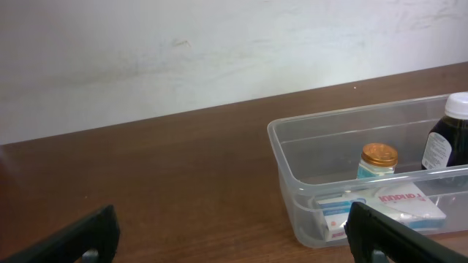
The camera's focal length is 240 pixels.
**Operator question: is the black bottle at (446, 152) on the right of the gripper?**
Yes.

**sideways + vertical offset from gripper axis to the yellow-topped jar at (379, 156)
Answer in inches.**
Go 7.2 in to the right and 3.4 in down.

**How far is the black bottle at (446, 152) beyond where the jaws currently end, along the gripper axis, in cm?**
About 17.5 cm.

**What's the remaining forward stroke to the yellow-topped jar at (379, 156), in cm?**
I'd say 18.4 cm.

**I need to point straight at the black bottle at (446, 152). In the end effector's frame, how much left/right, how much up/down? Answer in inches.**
The in-plane displacement from the gripper axis to the black bottle at (446, 152) amounts to 10.1 in to the right and 3.0 in down.

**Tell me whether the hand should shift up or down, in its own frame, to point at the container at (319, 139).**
In gripper coordinates, pointing straight at the container at (319, 139) requires the gripper to move down.

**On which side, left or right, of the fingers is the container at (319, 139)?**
That's right.

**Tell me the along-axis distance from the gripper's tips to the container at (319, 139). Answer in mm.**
I'd say 217 mm.

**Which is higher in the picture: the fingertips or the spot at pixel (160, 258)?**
The fingertips are higher in the picture.

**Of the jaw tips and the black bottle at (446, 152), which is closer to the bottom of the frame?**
The jaw tips are nearer the bottom of the frame than the black bottle at (446, 152).

